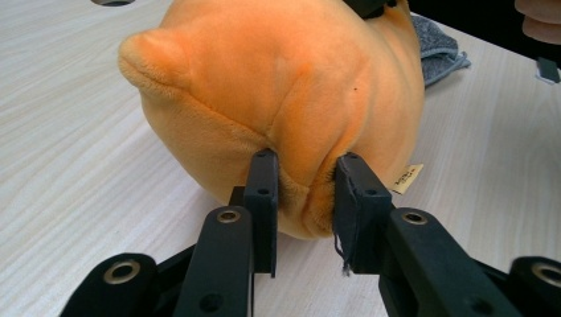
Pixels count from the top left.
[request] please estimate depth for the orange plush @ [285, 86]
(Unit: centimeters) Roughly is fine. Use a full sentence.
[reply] The camera sees the orange plush @ [285, 86] at a depth of 9 centimeters.
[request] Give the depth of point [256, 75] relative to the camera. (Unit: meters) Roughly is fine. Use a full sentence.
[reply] From where the picture was taken, point [256, 75] is about 0.09 meters away.
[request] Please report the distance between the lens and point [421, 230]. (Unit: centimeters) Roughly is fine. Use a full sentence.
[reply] From the lens, point [421, 230] is about 7 centimeters away.
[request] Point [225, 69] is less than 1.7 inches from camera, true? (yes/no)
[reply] no
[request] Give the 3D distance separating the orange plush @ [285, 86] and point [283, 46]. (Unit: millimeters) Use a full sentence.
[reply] The straight-line distance between the orange plush @ [285, 86] and point [283, 46] is 23 millimeters.
